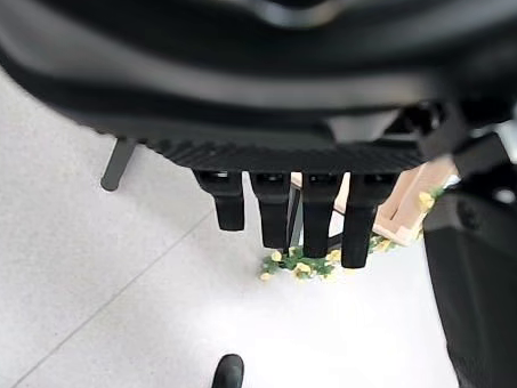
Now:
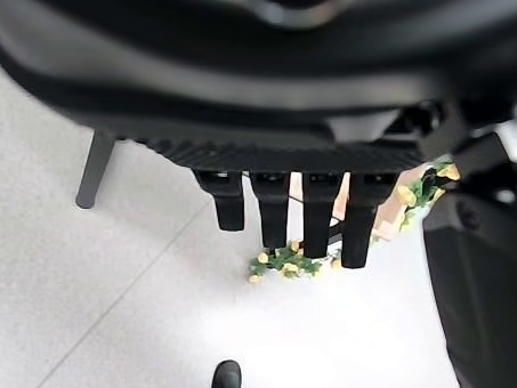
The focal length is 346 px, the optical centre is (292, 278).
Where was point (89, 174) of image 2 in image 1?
[116, 157]
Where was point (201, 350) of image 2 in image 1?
[206, 342]
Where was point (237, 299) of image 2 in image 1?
[247, 294]
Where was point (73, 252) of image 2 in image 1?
[93, 231]
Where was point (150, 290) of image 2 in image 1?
[162, 276]
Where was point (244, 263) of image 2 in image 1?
[257, 260]
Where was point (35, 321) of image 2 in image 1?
[50, 294]
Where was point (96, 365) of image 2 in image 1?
[103, 344]
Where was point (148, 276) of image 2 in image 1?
[163, 262]
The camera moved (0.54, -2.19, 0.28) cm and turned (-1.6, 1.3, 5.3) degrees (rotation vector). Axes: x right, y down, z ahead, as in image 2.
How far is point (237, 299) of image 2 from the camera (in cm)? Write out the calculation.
Same point in image 1: (247, 294)
Lens distortion: small
Corrected for the turn = (247, 294) rotated by (1.6, -1.3, -5.3) degrees = (240, 289)
Disparity in y = 289 − 299 = -10 px
Pixels from centre = 289 − 278 = 11 px
Depth = (focal length × move down − pixels from centre × move ahead) ÷ disparity = (346 × (-2.19) − 11 × 0.28) ÷ (-10) = (-757.74 − 3.08) ÷ (-10) = -760.82 ÷ (-10) = 76.1 cm
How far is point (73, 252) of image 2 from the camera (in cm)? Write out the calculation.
Same point in image 1: (93, 231)
Lens distortion: small
Corrected for the turn = (93, 231) rotated by (1.6, -1.3, -5.3) degrees = (78, 240)
Disparity in y = 240 − 252 = -12 px
Pixels from centre = 240 − 278 = -38 px
Depth = (focal length × move down − pixels from centre × move ahead) ÷ disparity = (346 × (-2.19) − (-38) × 0.28) ÷ (-12) = (-757.74 − (-10.64)) ÷ (-12) = -747.1 ÷ (-12) = 62.3 cm
